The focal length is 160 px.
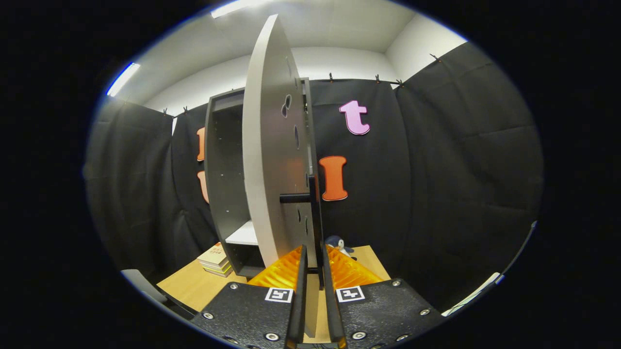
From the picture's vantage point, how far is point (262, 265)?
1.752 feet

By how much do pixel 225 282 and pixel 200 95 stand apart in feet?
5.206

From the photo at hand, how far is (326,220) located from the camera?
0.971 m

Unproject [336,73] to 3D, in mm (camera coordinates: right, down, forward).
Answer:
(166, -943, 945)

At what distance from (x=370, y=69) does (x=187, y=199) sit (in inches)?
72.70

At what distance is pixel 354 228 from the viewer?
96.1cm

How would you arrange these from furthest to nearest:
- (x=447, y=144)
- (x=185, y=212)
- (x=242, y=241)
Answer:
(x=185, y=212) > (x=447, y=144) > (x=242, y=241)

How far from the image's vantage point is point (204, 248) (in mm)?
862

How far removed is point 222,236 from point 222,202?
135 millimetres

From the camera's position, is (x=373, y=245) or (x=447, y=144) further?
(x=373, y=245)

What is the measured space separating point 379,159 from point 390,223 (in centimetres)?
49.1

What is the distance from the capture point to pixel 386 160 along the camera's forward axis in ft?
3.075

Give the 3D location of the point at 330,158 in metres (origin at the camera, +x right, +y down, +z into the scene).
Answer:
(0.090, -0.153, 0.947)

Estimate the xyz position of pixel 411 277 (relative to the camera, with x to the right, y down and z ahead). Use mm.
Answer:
(791, 906, 882)

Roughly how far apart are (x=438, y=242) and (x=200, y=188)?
1.657 metres

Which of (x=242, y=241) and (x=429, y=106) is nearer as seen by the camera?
(x=242, y=241)

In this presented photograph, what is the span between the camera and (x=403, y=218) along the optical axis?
937 millimetres

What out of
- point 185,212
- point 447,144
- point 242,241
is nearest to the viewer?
point 242,241

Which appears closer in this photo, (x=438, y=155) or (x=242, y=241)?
(x=242, y=241)

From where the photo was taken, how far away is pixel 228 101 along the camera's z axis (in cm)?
42.5

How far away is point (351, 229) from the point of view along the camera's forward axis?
3.159 ft

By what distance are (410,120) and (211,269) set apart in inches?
61.35

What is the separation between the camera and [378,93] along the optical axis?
923mm
